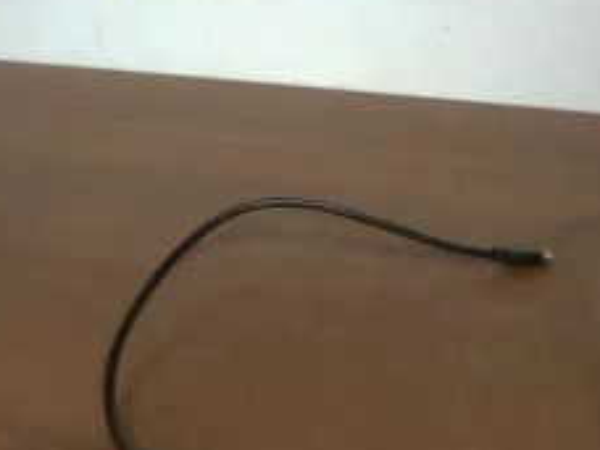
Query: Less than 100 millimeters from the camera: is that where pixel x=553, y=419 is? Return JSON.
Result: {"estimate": false}
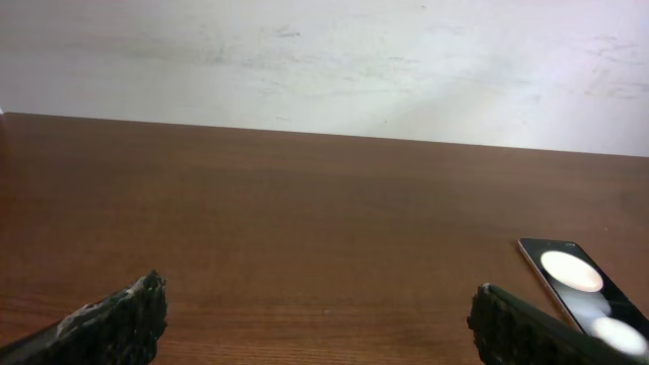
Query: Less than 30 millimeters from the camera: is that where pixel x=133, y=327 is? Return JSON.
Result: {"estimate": false}
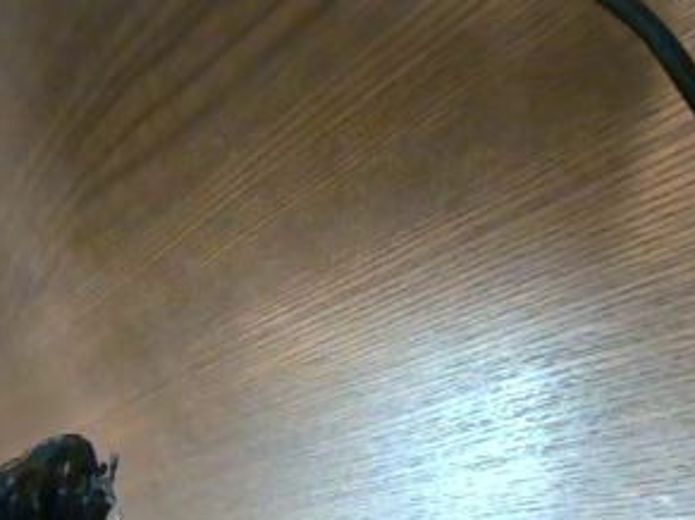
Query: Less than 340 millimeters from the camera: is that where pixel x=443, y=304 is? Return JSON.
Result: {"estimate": true}
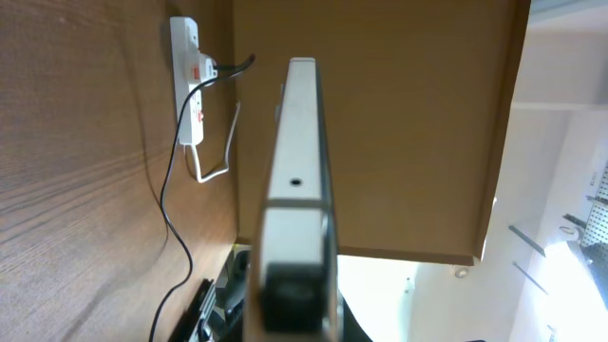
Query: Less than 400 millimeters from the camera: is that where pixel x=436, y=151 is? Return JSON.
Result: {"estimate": false}
